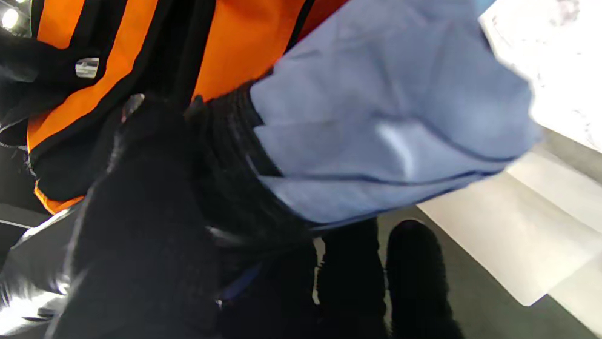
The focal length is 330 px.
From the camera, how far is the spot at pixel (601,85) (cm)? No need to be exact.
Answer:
27 centimeters
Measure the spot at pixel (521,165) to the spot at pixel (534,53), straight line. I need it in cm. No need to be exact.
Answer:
33 centimeters
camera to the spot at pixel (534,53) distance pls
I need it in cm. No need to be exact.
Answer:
30 centimeters
